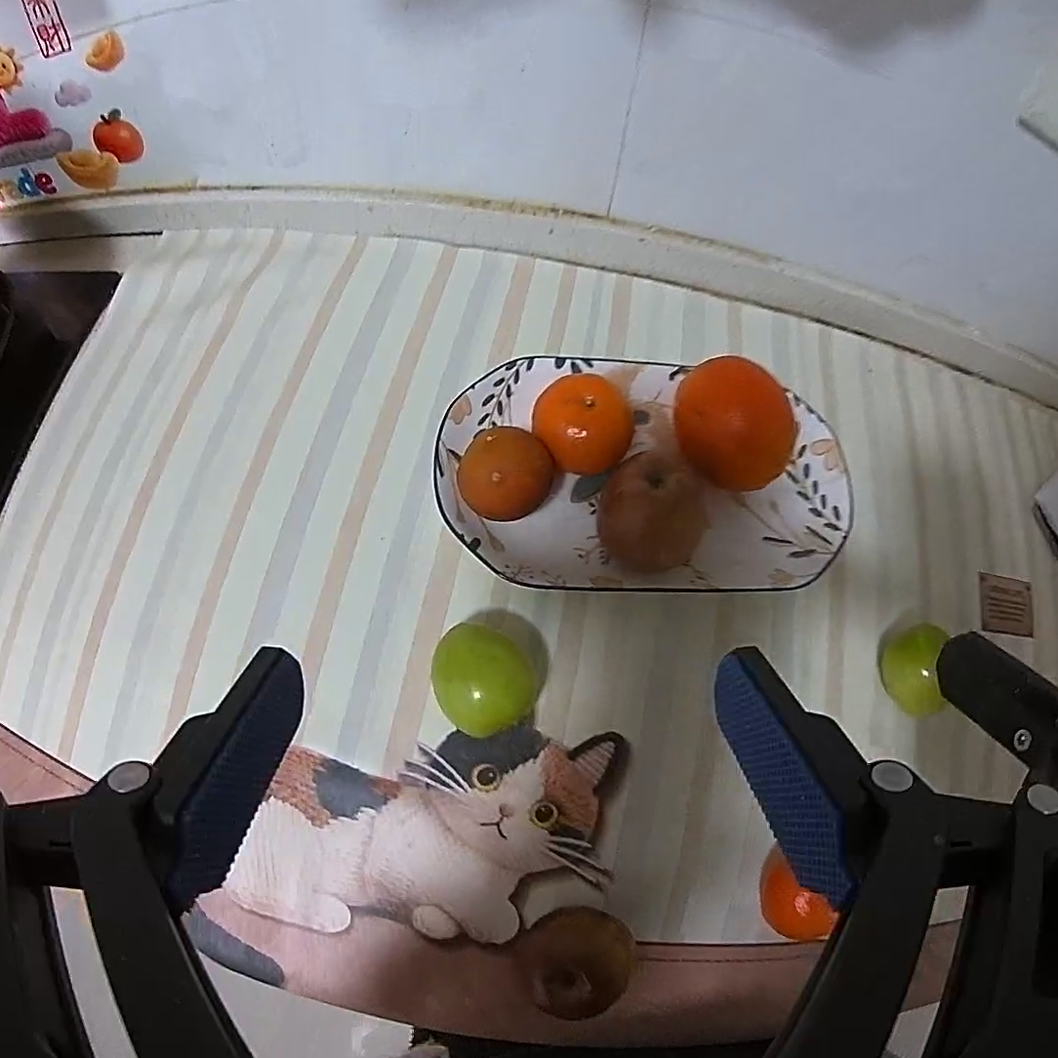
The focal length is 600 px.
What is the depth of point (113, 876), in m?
0.050
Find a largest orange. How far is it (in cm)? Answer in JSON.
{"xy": [737, 430], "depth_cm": 32.6}
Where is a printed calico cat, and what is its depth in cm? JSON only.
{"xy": [433, 849], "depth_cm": 28.9}
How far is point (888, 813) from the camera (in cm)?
6.1
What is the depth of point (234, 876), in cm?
27.2
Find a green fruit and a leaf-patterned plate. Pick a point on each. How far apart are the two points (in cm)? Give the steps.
Green fruit: pixel (482, 677), depth ~ 28.8 cm
Leaf-patterned plate: pixel (775, 536), depth ~ 36.5 cm
Difference in the image plane ~ 19.8 cm
Depth difference = 36.5 - 28.8 = 7.7 cm
Total distance = sqrt(difference in the image plane**2 + depth difference**2) = sqrt(19.8**2 + 7.7**2) = 21.2 cm
